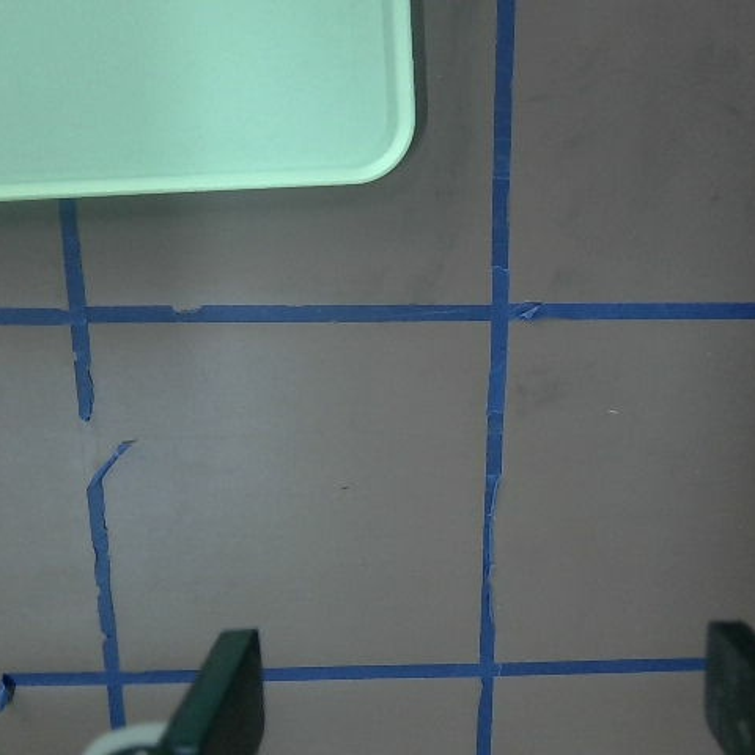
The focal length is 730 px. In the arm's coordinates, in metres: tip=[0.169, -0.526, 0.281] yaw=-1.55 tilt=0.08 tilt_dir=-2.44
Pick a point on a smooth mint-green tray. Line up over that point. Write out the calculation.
Smooth mint-green tray: at (52, 98)
Spot straight below the gripper: (425, 400)
Offset right in the picture ~ -0.195 m
Offset up in the picture ~ 0.173 m
Picture right, in the arm's axes = (cos(yaw), sin(yaw)) = (cos(-1.55), sin(-1.55)) = (0.021, -1.000)
Picture up, in the arm's axes = (-sin(yaw), cos(yaw)) = (1.000, 0.021)
Move = offset right * picture right + offset up * picture up = -0.195 * (0.021, -1.000) + 0.173 * (1.000, 0.021) = (0.169, 0.199) m
Goal = tip + move = (0.169, -0.526) + (0.169, 0.199) = (0.338, -0.327) m
Distance to move = sqrt(0.169**2 + 0.199**2) = 0.261 m
Lined up to begin with (within 0.02 m)? 0.261 >= 0.02, so no
